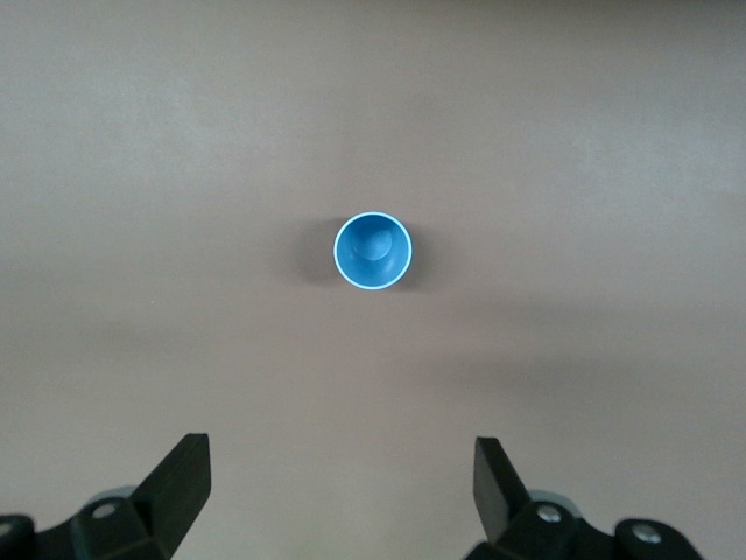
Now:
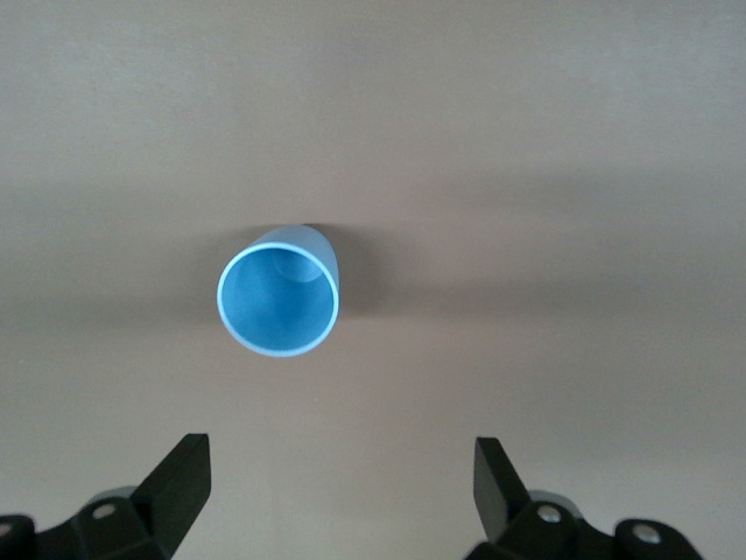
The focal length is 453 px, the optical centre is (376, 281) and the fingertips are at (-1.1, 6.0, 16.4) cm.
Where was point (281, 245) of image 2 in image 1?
[381, 214]
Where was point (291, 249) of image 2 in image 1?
[388, 217]
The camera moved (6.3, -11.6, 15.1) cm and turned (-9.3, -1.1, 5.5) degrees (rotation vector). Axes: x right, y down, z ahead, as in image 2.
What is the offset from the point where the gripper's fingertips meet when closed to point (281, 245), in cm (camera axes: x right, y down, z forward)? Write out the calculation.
In image 1: (381, 214)
Lens distortion: small
Without the rotation = (381, 214) rotated by (9.3, 1.1, -5.5) degrees = (380, 136)
Disparity in y = 136 - 245 = -109 px
Pixels from centre = 136 - 281 = -145 px
Depth = (focal length * move down - pixels from centre * move ahead) / disparity = (453 * (-11.6) - (-145) * 15.1) / (-109) = (-5254.8 - (-2189.5)) / (-109) = -3065.3 / (-109) = 28.1 cm
Right of the camera = (x - centre x) * depth / focal length = (281 - 376) * 28.1 / 453 = -5.9 cm
Down from the camera = (y - centre y) * depth / focal length = (245 - 281) * 28.1 / 453 = -2.2 cm
Offset = (right, down, depth) - fingertips = (-5.9, -2.2, 28.1) - (-1.1, 6.0, 16.4) = (-4.8, -8.2, 11.7) cm
Between the fingers? no
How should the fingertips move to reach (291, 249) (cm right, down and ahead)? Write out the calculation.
In image 1: (388, 217)
Lens distortion: small
Without the rotation = (388, 217) rotated by (9.3, 1.1, -5.5) degrees = (387, 138)
Disparity in y = 138 - 249 = -111 px
Pixels from centre = 138 - 281 = -143 px
Depth = (focal length * move down - pixels from centre * move ahead) / disparity = (453 * (-11.6) - (-143) * 15.1) / (-111) = (-5254.8 - (-2159.3)) / (-111) = -3095.5 / (-111) = 27.9 cm
Right of the camera = (x - centre x) * depth / focal length = (291 - 376) * 27.9 / 453 = -5.2 cm
Down from the camera = (y - centre y) * depth / focal length = (249 - 281) * 27.9 / 453 = -2.0 cm
Offset = (right, down, depth) - fingertips = (-5.2, -2.0, 27.9) - (-1.1, 6.0, 16.4) = (-4.1, -8.0, 11.5) cm
Between the fingers? no
